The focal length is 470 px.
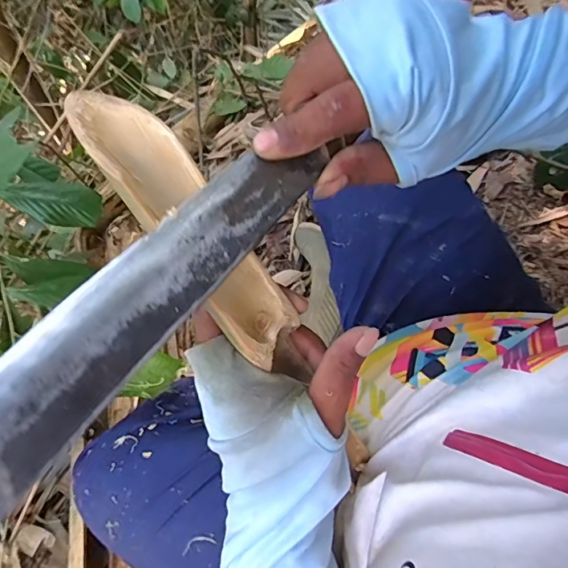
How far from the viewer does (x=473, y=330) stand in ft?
1.220

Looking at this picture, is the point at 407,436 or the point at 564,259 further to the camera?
the point at 564,259

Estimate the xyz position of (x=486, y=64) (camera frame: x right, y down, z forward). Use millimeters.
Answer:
(104, -112, 238)

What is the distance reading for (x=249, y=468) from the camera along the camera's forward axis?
0.243 metres

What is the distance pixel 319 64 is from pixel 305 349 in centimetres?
15.6

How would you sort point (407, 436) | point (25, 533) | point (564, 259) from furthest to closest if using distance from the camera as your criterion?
1. point (564, 259)
2. point (25, 533)
3. point (407, 436)

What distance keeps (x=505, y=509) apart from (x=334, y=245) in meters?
0.346

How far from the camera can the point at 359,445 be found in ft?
1.098

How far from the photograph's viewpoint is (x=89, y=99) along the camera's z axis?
0.199 meters

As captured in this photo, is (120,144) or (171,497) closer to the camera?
(120,144)

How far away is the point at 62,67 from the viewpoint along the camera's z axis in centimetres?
178.1

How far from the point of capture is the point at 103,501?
52.5cm

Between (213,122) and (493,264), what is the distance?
3.304 feet

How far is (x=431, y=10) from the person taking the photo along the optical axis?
0.746ft

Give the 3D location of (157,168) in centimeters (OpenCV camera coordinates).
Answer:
(-5.9, -5.4, 21.8)

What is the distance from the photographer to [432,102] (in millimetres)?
216

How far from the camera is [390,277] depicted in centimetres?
47.2

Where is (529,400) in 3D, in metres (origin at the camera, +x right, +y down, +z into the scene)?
(0.139, 0.066, 0.262)

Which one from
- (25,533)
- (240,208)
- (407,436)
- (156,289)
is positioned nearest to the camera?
(156,289)

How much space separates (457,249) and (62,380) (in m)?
0.377

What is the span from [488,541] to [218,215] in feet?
0.631

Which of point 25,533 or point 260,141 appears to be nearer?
point 260,141
